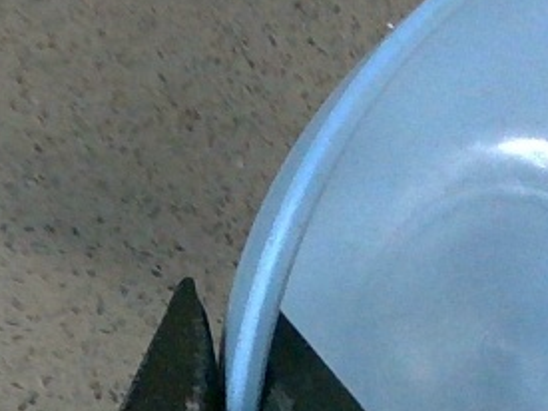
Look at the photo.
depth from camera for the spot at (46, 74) Close to 8.2 inches.
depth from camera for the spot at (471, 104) Close to 5.3 inches.
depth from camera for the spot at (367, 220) Close to 5.2 inches.
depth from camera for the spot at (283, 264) Close to 3.3 inches.
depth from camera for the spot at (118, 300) Close to 8.2 inches.
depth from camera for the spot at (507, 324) Close to 5.9 inches.
